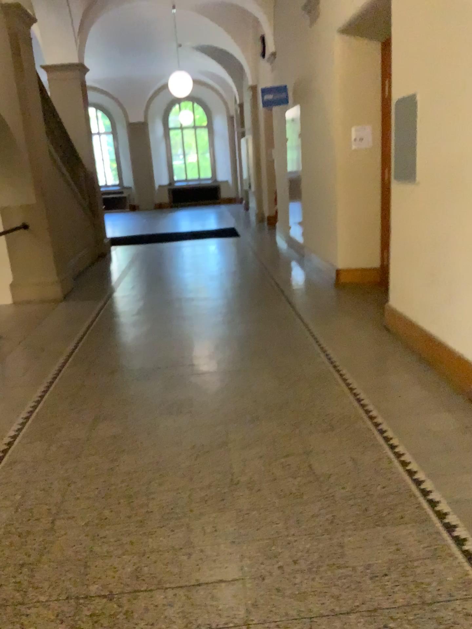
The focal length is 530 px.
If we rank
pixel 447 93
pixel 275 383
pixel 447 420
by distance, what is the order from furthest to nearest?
pixel 275 383, pixel 447 93, pixel 447 420

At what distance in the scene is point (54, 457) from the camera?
284 cm

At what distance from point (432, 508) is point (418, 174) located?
2.34 metres

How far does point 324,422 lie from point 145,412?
1105 millimetres

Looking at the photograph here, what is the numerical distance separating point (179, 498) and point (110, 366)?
6.17ft

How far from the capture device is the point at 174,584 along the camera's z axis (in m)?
1.92

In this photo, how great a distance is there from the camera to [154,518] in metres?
2.28

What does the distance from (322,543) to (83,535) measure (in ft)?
3.22

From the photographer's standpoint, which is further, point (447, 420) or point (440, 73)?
point (440, 73)

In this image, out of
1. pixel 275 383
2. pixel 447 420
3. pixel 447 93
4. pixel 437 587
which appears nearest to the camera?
pixel 437 587

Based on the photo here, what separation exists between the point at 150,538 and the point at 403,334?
2.70m

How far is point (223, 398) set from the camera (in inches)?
135

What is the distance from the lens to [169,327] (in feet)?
16.2

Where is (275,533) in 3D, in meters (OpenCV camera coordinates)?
(0.16, 0.91, 2.14)

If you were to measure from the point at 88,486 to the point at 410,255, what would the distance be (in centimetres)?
277

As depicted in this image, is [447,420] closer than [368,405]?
Yes

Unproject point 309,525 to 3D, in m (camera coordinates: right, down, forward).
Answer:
(0.31, 0.90, 2.17)

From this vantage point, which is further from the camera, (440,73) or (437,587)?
(440,73)

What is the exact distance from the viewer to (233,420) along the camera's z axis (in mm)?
3119

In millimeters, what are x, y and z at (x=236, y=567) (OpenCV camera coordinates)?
(4, 970, 1972)

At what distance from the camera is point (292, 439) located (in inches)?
112

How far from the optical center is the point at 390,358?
3.88 metres

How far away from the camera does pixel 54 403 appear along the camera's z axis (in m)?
3.52
